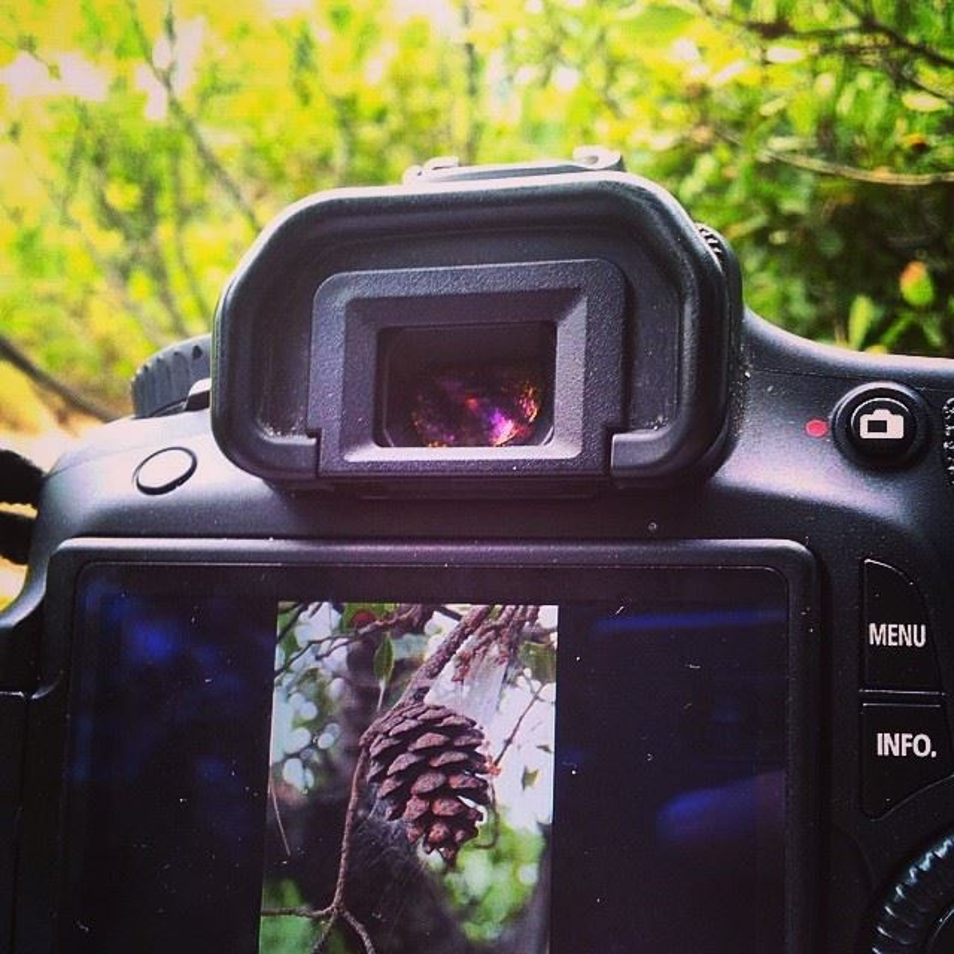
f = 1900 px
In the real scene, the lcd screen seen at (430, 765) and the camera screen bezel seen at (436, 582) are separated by 2 cm, point to point.
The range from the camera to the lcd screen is 19 cm.
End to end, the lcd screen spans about 7 cm.
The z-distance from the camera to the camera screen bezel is 19 cm.
